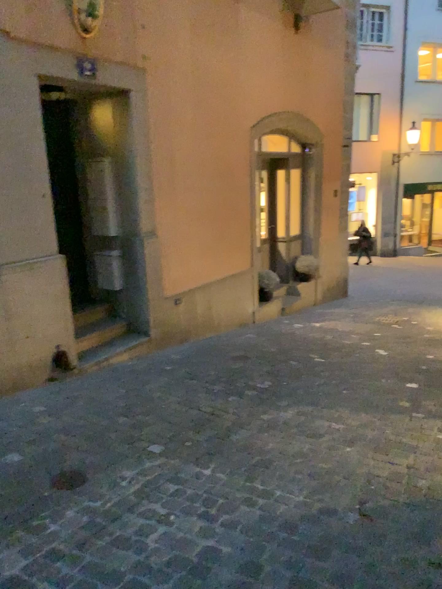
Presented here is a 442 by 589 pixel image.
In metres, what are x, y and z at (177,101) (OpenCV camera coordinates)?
(-0.43, -1.90, 4.95)

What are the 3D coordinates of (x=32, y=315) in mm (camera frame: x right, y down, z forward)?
(-1480, 214, 3834)

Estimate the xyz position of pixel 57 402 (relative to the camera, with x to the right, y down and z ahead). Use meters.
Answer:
(-1.20, 0.85, 3.59)

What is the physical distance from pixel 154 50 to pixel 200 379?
3140 mm

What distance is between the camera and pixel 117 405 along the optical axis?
3.61 meters

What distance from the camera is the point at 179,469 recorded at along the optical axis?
2.73 m

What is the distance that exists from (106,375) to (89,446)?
51.8 inches

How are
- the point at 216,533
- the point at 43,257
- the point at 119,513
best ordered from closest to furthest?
the point at 216,533 → the point at 119,513 → the point at 43,257

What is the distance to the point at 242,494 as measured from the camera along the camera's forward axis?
2.48 meters

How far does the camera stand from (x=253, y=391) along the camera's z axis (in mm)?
4059

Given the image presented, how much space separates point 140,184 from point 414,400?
10.6 feet

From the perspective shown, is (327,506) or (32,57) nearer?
(327,506)

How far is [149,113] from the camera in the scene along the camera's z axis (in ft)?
15.7

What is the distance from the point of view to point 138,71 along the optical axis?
4.56m

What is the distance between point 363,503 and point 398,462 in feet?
1.81

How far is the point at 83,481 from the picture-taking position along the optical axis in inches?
102

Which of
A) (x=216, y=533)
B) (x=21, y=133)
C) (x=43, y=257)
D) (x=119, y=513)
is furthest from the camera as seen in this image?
(x=43, y=257)

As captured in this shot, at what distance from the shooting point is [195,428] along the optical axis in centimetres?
329

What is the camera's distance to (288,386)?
13.8ft

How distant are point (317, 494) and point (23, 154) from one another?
3082 mm

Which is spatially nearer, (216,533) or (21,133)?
(216,533)

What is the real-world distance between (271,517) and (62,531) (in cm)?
95
